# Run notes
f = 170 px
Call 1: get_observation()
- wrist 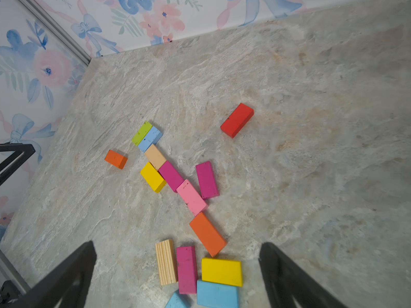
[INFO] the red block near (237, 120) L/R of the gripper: right
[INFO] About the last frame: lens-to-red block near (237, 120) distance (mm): 342
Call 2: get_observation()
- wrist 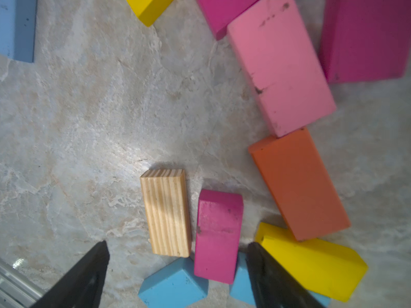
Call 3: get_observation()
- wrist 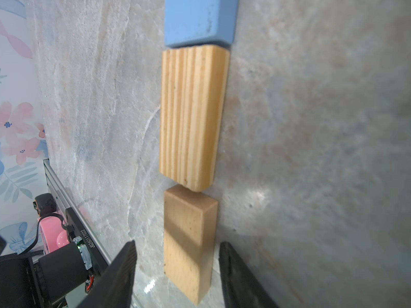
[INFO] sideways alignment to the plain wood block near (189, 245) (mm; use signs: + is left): -4
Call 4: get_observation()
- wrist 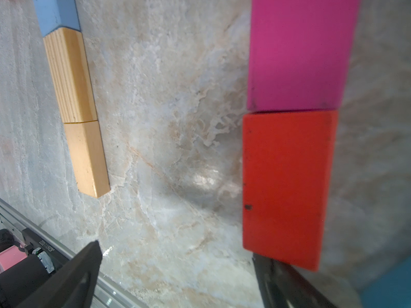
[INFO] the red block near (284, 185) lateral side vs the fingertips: right
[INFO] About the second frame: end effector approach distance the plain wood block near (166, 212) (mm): 31
